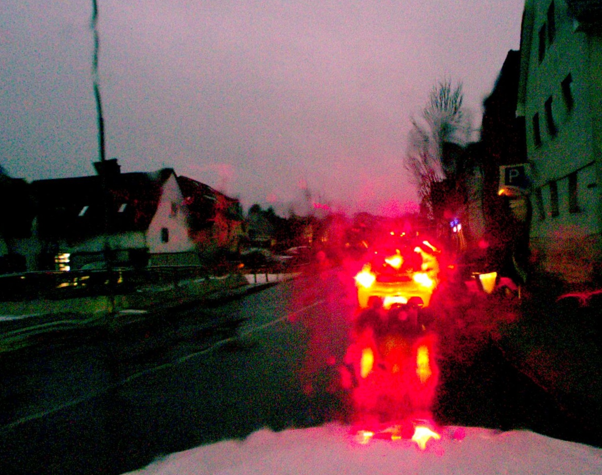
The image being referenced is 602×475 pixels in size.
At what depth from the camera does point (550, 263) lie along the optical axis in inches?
619

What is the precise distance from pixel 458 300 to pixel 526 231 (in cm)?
954

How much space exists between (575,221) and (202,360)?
11545mm

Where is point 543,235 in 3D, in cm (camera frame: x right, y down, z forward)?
(949, -8, 1660)

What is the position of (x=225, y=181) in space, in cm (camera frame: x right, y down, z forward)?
(-458, -360, 3167)

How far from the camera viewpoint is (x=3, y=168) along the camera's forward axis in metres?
30.0

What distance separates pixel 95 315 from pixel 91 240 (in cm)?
3344

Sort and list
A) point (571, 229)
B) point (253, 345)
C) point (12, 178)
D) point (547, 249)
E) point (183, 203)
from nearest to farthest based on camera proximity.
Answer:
point (253, 345)
point (571, 229)
point (547, 249)
point (12, 178)
point (183, 203)

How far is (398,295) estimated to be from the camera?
371 inches

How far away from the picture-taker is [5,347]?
867cm

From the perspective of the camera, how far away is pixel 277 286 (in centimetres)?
2012

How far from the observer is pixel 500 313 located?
9.24 m

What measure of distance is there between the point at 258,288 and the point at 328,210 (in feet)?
79.2

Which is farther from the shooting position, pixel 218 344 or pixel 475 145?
pixel 475 145

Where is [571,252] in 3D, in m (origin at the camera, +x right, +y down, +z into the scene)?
(8.59, 0.47, 13.29)

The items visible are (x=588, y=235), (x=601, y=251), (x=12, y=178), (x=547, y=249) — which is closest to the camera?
(x=601, y=251)

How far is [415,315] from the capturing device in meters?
9.35

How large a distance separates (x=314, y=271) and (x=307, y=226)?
11159 millimetres

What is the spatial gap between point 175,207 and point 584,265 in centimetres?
3878

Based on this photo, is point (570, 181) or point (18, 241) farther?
point (18, 241)

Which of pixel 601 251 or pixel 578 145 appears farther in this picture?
pixel 578 145

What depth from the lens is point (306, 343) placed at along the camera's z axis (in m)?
7.87

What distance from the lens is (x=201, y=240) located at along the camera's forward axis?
190 ft
